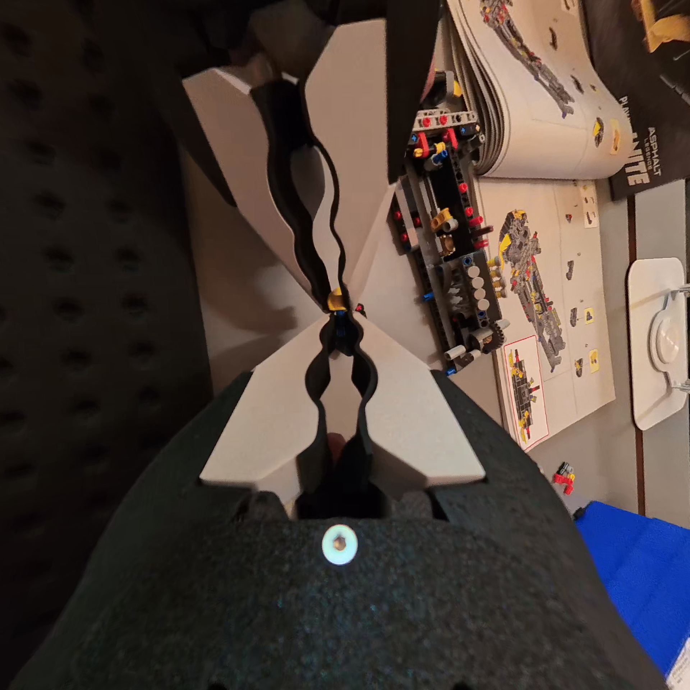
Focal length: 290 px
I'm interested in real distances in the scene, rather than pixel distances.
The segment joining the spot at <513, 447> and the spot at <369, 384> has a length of 4.4 centimetres.
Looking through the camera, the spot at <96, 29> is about 12.5 centimetres away.
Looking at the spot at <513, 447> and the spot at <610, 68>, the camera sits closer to the spot at <513, 447>.
